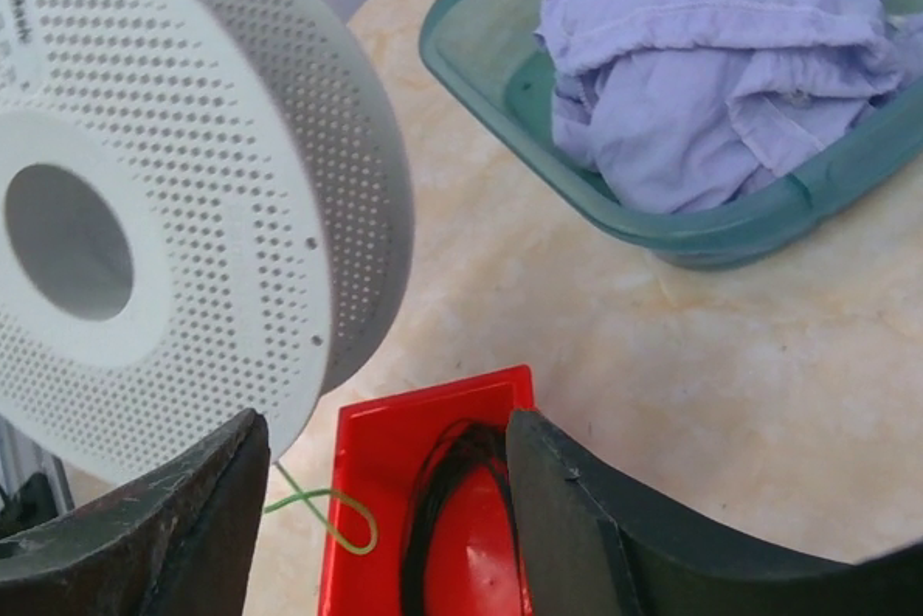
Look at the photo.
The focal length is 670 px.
Tell me if the tool tip is pointed at the white perforated spool at (200, 100) with no more than 3cm of miss. Answer: No
Question for the scene: gripper goes 10cm ahead in its facing direction — is the white perforated spool at (200, 100) still beyond it? Answer: No
